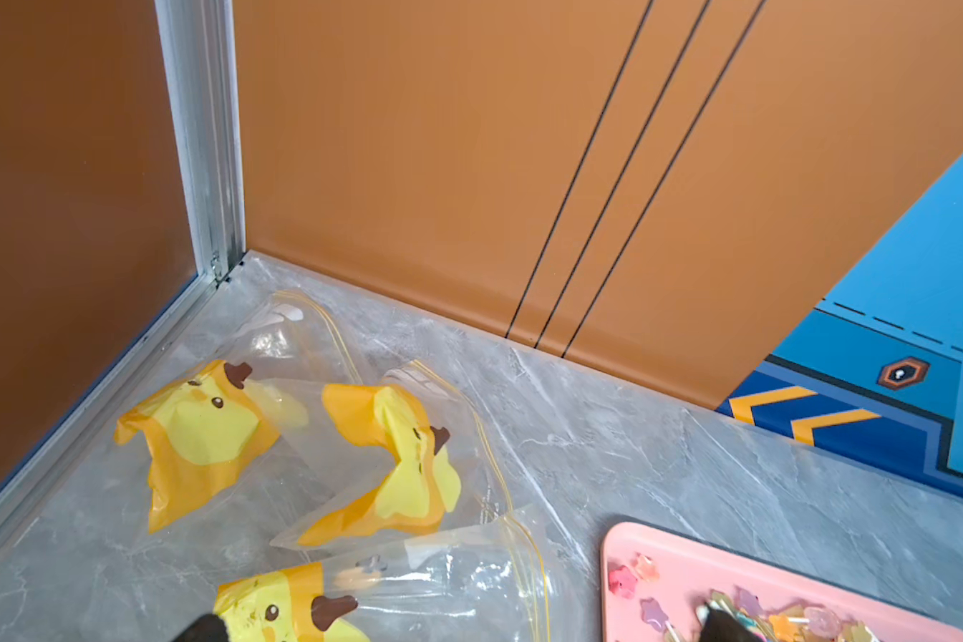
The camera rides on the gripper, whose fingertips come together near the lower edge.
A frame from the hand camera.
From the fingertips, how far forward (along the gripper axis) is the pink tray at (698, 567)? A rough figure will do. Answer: About 24 cm along the axis.
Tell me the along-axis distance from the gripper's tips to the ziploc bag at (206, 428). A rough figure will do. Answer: Roughly 17 cm ahead of the tips.
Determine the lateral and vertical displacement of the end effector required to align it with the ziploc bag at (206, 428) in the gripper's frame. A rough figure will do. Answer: To line the gripper up with the ziploc bag at (206, 428) in its own frame, it should move 15 cm to the left and 7 cm down.
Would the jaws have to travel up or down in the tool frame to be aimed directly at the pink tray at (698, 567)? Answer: To aim directly at the pink tray at (698, 567), the end effector must shift, in its own frame, down.
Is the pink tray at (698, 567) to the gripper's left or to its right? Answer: Hmm, right.
